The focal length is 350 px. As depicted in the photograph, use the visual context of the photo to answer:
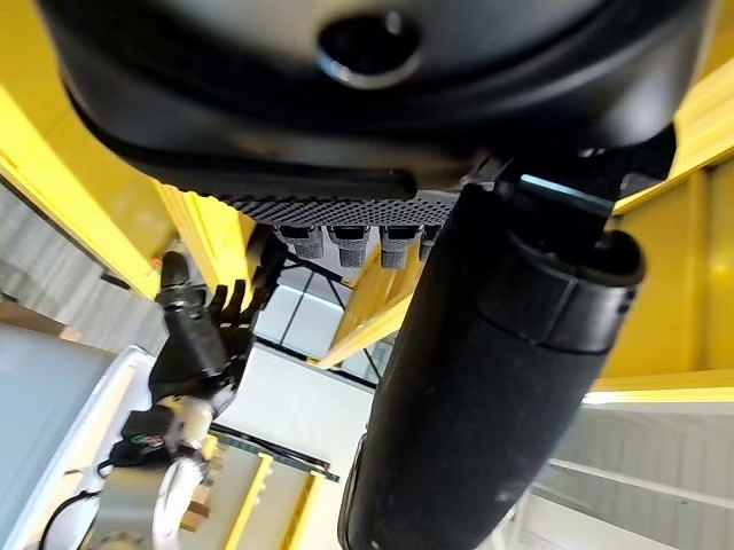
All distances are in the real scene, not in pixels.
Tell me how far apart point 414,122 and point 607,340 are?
0.053 metres

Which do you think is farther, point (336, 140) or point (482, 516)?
point (482, 516)

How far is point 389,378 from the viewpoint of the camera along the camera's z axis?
8.9cm

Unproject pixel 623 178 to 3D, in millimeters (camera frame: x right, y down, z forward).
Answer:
(42, -20, 60)

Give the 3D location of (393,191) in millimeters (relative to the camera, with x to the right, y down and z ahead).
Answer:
(3, -21, 71)

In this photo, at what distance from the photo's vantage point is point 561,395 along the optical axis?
65mm

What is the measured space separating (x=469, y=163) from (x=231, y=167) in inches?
1.74

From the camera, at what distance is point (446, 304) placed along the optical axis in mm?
67

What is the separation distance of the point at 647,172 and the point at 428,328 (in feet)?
0.163

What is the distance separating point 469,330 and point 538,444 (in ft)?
0.091

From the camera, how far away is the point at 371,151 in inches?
2.49

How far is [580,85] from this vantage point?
0.163 ft

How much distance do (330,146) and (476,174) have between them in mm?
27

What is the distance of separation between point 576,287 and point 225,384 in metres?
0.423

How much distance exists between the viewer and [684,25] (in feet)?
0.141

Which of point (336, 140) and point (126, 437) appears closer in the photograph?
point (336, 140)

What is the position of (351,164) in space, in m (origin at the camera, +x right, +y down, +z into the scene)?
(-0.005, -0.024, 0.066)

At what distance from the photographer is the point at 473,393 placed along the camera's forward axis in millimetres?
68

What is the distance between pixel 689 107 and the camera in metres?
0.199

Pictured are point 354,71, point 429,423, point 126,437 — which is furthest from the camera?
point 126,437

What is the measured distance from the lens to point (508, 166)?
61 millimetres

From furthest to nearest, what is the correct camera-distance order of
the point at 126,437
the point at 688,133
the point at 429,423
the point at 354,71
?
the point at 126,437
the point at 688,133
the point at 429,423
the point at 354,71

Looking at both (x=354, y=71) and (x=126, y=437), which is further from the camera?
(x=126, y=437)
